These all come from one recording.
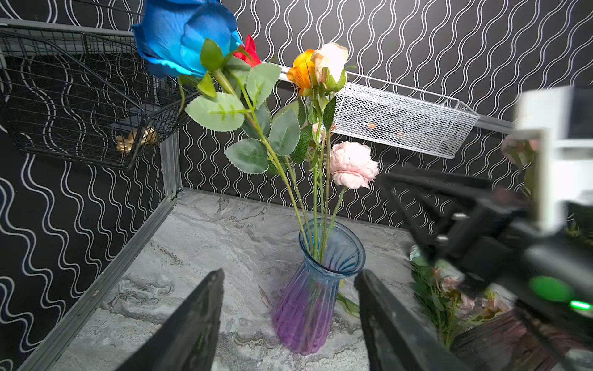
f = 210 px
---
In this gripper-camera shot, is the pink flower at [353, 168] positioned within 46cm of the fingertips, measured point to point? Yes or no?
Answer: Yes.
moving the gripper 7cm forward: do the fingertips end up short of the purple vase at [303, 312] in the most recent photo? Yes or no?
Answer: Yes.
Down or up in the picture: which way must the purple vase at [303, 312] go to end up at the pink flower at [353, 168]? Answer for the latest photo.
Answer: Up.
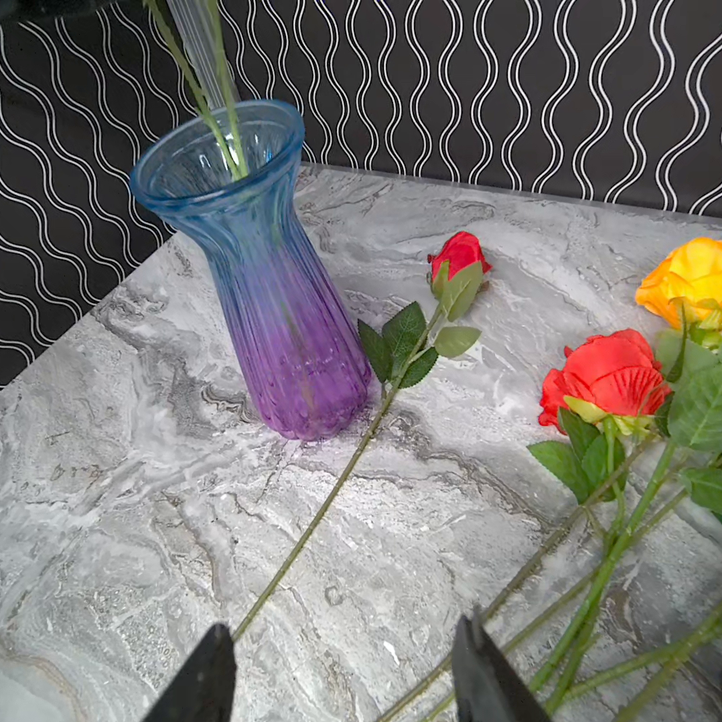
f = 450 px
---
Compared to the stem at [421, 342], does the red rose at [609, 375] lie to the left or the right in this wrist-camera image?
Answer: Right.
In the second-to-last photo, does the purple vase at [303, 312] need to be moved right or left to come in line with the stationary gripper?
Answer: Left.
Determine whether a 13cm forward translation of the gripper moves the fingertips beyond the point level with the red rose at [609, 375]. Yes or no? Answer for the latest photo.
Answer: No.
